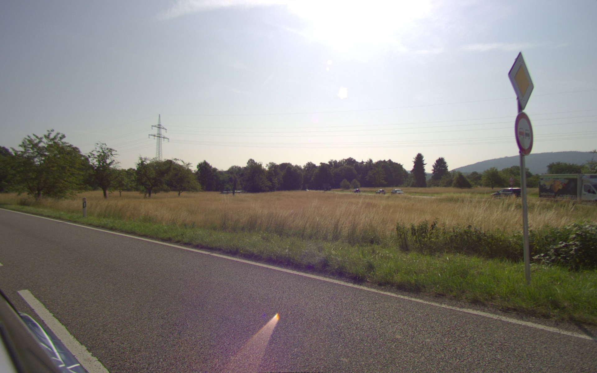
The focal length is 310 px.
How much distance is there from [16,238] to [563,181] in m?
39.3

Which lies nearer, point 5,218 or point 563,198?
point 5,218

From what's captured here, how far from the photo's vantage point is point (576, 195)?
28227 millimetres

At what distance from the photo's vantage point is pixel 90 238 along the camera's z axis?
29.0 ft

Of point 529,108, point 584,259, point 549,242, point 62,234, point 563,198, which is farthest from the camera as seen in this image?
point 563,198

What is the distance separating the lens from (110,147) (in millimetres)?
42985

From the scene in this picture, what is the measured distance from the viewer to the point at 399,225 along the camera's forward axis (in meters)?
7.30

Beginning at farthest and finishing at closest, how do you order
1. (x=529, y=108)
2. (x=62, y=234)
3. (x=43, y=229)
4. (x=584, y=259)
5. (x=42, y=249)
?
(x=43, y=229) → (x=62, y=234) → (x=42, y=249) → (x=584, y=259) → (x=529, y=108)

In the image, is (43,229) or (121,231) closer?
(121,231)

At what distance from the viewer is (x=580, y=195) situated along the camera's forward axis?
91.3ft

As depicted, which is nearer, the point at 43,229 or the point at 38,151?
the point at 43,229

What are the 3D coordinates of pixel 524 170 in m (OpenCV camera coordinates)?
(3.18, -0.19, 4.27)

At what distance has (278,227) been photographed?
9.24 metres

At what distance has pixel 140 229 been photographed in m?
9.80

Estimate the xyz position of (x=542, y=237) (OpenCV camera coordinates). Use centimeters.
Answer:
(470, 97, 588)

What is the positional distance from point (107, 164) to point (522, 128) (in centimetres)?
4859

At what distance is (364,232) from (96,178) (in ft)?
146

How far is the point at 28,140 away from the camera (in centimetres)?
2629

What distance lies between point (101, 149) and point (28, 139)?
17318mm

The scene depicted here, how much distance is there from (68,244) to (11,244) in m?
1.61

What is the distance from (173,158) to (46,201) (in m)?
33.7

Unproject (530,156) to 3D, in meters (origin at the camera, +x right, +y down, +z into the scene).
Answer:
(3.23, -0.38, 4.23)

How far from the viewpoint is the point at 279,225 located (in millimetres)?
9212
